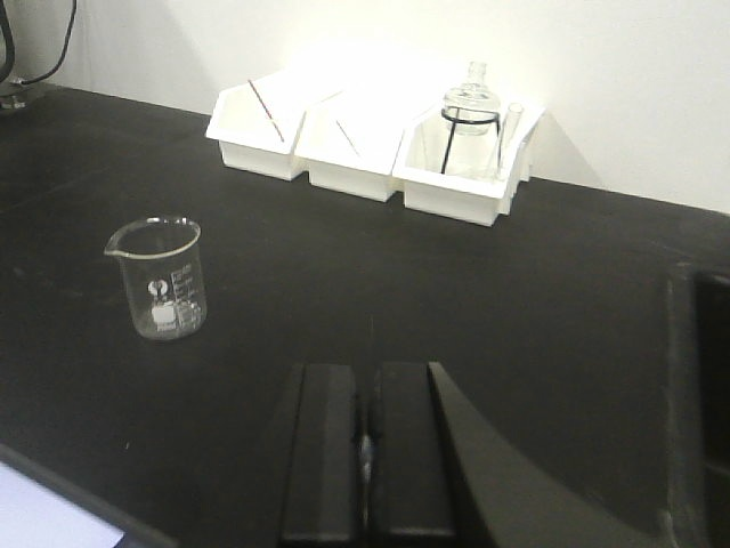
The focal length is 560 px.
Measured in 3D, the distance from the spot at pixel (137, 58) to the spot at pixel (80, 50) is 0.15 meters.
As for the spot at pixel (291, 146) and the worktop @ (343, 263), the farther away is the spot at pixel (291, 146).
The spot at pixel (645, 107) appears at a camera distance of 0.79 meters.
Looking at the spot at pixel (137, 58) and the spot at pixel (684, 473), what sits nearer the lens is the spot at pixel (684, 473).
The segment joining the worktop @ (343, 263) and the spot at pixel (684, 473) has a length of 0.38 meters.
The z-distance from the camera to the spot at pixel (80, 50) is 1.19 meters.
